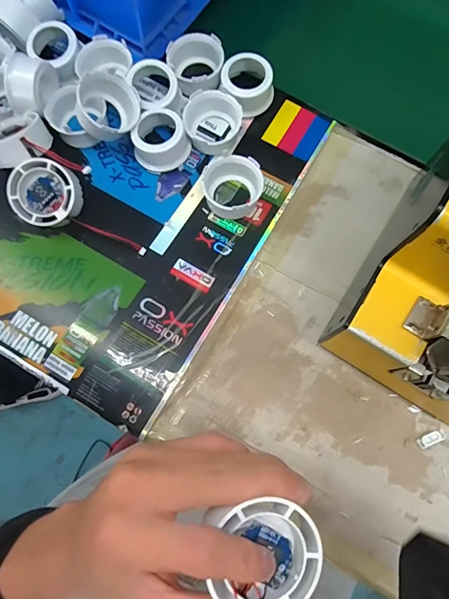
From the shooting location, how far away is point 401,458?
0.302 metres

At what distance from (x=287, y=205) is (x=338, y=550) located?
11.10 inches

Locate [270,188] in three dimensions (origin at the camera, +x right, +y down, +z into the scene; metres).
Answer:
(0.044, -0.105, 0.365)

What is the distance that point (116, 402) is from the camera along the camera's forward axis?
30.2 centimetres

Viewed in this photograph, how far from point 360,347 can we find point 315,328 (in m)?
0.040

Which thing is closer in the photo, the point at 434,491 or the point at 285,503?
the point at 285,503

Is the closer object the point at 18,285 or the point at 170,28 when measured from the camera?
the point at 18,285

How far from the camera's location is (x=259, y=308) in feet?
1.095

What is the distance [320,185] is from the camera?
1.201 ft

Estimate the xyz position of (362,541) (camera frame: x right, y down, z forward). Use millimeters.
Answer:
(100, 176, 279)

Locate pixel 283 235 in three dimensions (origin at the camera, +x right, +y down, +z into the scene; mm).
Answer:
(54, -59, 354)

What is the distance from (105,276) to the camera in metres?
0.332

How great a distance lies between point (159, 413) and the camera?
302 mm

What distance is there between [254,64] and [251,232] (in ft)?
0.564

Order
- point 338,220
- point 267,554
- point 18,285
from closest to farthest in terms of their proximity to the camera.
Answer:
point 267,554 < point 18,285 < point 338,220

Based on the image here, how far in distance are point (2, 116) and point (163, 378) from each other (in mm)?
286

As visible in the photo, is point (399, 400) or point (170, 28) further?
point (170, 28)

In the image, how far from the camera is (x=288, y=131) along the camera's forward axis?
378mm

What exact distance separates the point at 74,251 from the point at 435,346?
0.290m

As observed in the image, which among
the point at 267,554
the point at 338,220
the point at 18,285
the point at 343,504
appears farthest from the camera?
the point at 338,220

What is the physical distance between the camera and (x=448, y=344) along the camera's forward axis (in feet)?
0.757

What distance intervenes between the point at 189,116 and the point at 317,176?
0.135 meters

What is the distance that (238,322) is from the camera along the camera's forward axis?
1.079 feet
